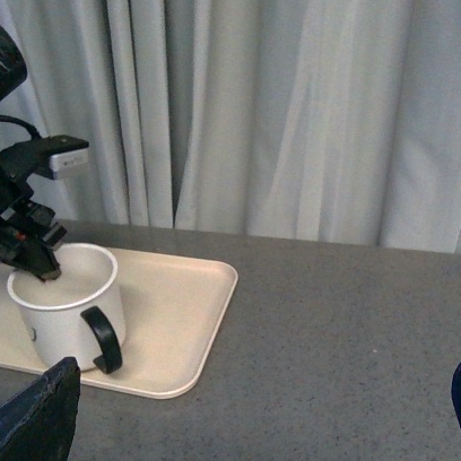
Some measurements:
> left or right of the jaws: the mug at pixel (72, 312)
left
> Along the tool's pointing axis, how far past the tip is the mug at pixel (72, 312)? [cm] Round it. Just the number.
24
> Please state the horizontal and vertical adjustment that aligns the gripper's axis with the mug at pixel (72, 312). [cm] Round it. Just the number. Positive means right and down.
-14, 15
